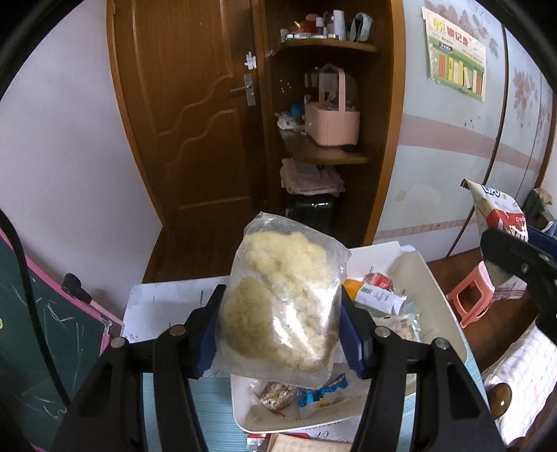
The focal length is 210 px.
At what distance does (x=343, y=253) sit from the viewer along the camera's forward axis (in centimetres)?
11.5

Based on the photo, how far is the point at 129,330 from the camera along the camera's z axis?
1.045ft

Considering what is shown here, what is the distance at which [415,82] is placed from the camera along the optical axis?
44.1cm

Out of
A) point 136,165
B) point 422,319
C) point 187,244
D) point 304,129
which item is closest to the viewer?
point 422,319

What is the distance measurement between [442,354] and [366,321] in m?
0.038

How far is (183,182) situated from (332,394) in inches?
54.54

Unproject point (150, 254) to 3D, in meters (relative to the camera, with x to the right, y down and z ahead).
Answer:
(-0.851, 0.129, 1.263)

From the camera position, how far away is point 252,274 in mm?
99

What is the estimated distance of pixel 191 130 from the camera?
41.95 inches

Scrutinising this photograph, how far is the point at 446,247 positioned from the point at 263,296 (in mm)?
1488

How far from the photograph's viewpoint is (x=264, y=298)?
92mm

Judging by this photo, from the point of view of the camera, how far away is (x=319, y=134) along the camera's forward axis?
29.00 inches

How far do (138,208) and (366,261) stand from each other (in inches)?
52.28

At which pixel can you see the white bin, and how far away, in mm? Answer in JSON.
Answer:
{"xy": [449, 313], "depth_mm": 221}

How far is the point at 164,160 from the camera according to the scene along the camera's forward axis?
3.804 feet

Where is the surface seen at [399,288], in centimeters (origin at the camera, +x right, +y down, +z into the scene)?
(23.0, 10.0, 34.7)

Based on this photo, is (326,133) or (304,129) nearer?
(326,133)

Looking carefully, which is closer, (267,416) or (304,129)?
(267,416)

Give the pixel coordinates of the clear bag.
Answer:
[285, 299]
